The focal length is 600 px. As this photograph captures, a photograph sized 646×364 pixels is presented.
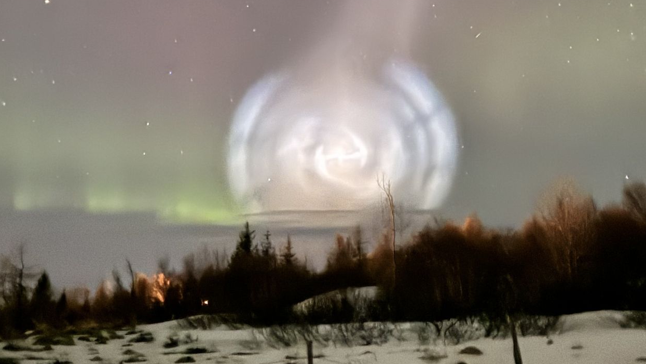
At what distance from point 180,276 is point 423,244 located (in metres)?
7.32

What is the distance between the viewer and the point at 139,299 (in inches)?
532

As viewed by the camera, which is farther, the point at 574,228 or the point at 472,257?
the point at 574,228

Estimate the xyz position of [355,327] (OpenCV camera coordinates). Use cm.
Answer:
(69, 305, 1248)

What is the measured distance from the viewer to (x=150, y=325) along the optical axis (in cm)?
1357

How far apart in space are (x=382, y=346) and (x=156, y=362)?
13.2ft

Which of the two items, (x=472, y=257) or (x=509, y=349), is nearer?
(x=509, y=349)

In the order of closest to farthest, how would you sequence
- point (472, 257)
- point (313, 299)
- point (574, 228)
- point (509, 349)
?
1. point (509, 349)
2. point (313, 299)
3. point (472, 257)
4. point (574, 228)

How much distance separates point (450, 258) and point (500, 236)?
6.74 ft

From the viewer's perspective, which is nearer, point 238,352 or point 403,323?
point 238,352

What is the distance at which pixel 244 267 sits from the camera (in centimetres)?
1387

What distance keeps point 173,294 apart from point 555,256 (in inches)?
455

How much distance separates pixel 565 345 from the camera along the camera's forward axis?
31.9ft

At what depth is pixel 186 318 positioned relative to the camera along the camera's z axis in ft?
43.5

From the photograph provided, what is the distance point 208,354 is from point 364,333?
327 centimetres

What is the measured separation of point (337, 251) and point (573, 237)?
917 cm

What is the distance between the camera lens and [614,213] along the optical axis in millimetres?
18984

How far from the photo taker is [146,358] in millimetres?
10327

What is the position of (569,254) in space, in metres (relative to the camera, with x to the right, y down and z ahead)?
(7.77, 2.27, 18.46)

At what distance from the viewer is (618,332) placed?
34.8 feet

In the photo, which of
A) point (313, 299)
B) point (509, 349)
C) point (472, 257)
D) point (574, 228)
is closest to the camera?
point (509, 349)

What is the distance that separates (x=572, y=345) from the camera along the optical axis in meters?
9.70

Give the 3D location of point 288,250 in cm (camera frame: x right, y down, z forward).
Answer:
(-76, 152, 1343)
